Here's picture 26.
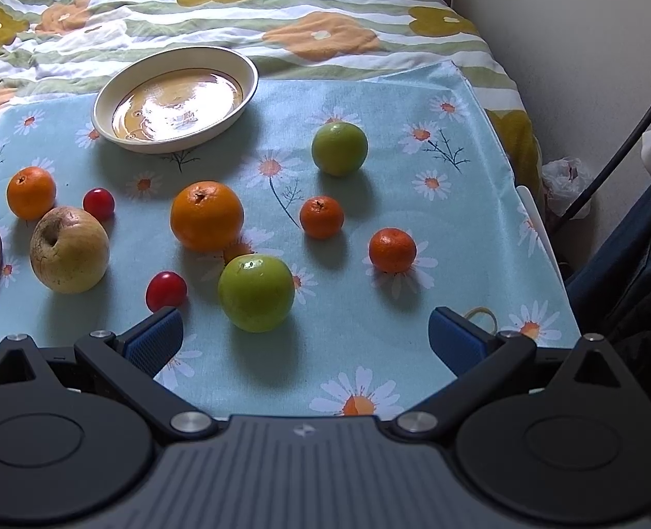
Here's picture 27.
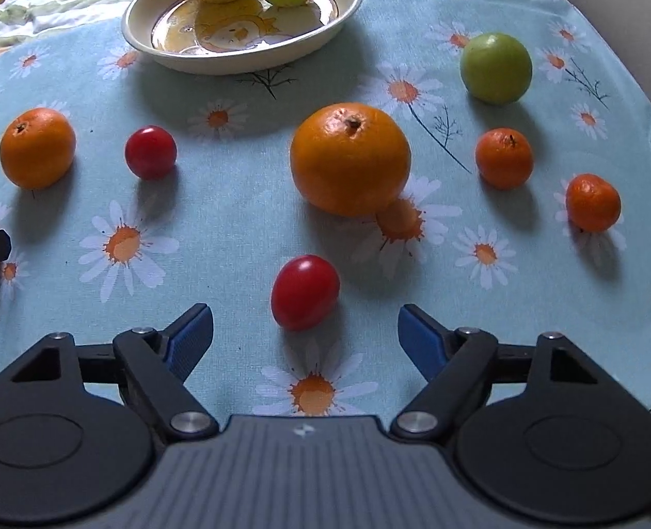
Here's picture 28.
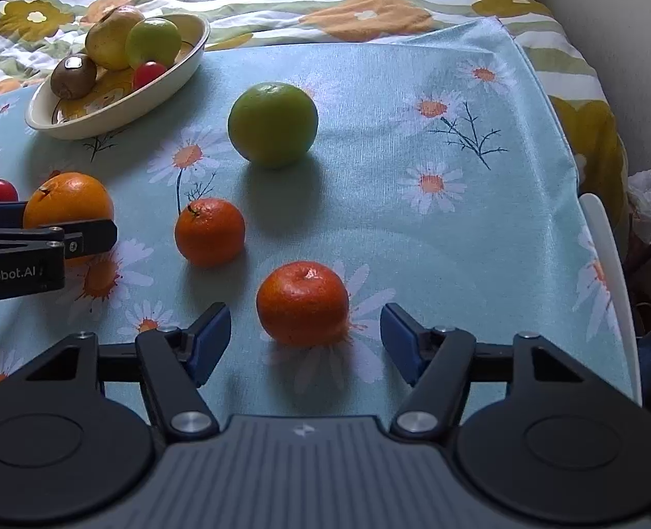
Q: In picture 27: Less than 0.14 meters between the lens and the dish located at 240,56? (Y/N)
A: N
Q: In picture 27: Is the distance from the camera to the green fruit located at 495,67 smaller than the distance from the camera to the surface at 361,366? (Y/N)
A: N
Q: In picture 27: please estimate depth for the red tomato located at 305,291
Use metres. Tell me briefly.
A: 0.161 meters.
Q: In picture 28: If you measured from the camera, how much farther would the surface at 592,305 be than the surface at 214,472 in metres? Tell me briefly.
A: Roughly 0.086 meters farther from the camera.
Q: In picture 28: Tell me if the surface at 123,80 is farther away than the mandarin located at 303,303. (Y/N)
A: Y
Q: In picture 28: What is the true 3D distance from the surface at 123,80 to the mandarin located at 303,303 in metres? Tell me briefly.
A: About 0.312 meters apart.
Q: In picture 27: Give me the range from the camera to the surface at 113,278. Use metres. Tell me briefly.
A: 0.185 meters or so.
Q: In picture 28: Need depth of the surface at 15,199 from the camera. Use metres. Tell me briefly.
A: About 0.231 meters from the camera.
